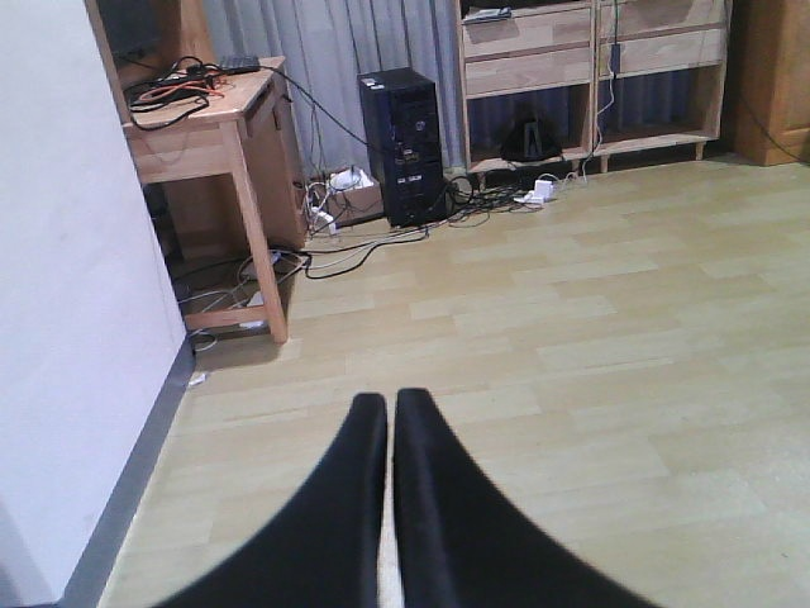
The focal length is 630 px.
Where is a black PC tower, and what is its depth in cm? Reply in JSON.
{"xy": [405, 145], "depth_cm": 256.8}
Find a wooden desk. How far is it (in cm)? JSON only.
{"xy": [203, 120], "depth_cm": 167.9}
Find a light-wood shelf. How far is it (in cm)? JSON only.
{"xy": [589, 75], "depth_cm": 278.7}
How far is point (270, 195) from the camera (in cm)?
255.2
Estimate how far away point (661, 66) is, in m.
2.79
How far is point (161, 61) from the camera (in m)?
2.54
